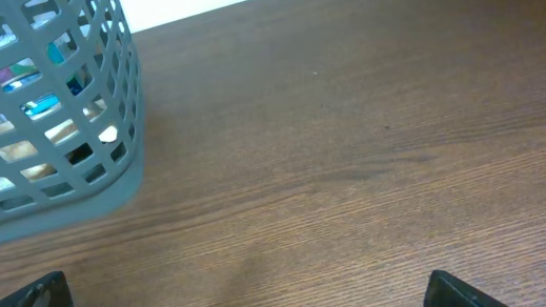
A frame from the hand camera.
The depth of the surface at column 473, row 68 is 35.7 centimetres.
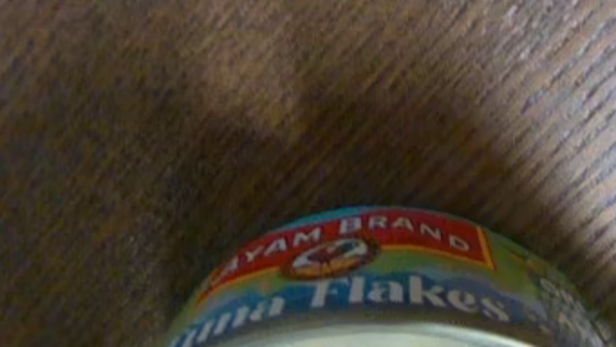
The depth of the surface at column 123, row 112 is 8.7 centimetres.
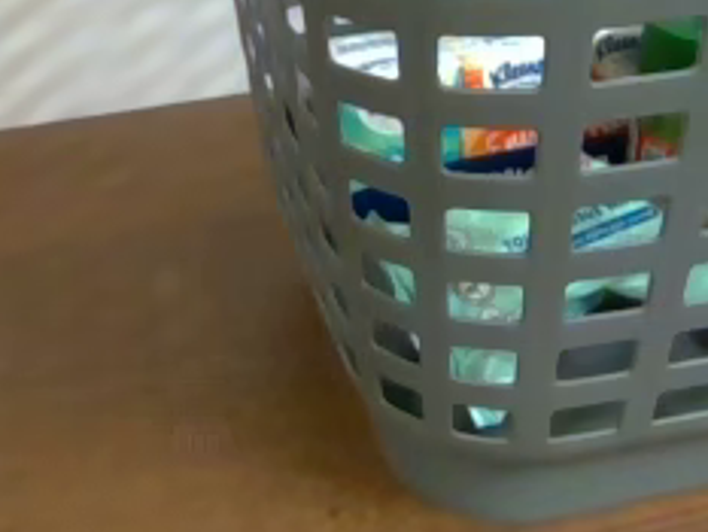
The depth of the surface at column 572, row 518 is 32.7 centimetres.
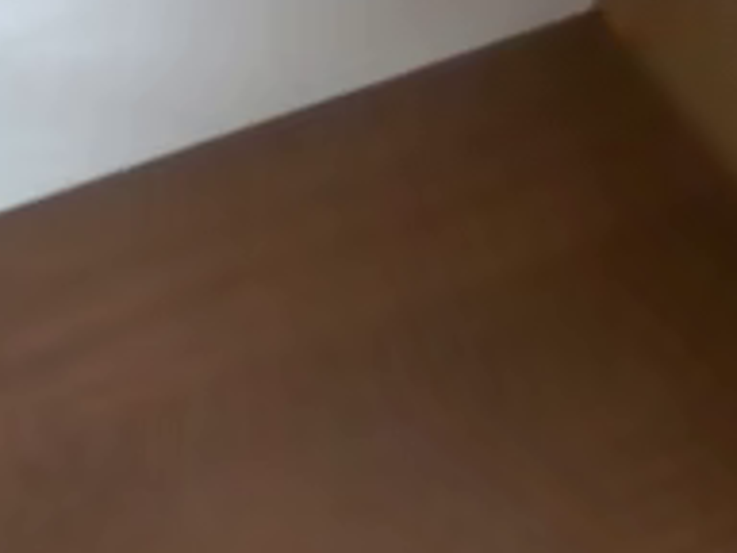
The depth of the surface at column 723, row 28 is 76.8 centimetres.
